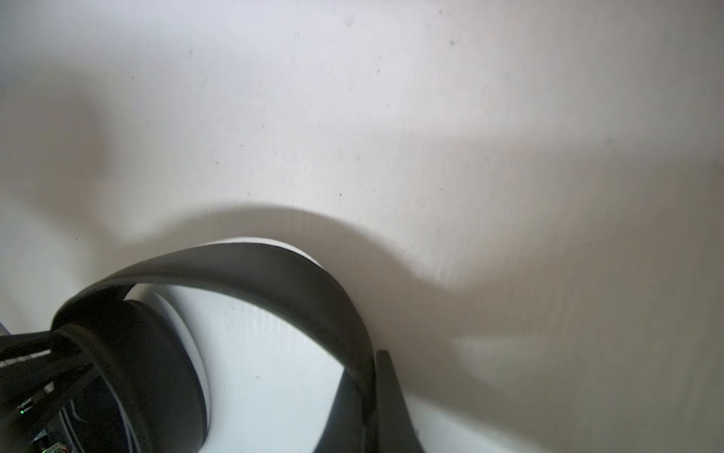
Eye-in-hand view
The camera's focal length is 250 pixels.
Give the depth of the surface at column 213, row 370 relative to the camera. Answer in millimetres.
Its depth is about 140 mm.

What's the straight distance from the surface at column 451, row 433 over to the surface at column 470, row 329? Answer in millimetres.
Just about 43 mm.

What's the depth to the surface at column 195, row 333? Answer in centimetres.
I'd say 14.2 cm.

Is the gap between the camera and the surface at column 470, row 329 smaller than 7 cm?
no

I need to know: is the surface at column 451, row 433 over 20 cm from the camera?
no

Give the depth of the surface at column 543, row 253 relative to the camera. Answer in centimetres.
The surface at column 543, row 253 sits about 8.1 cm away.

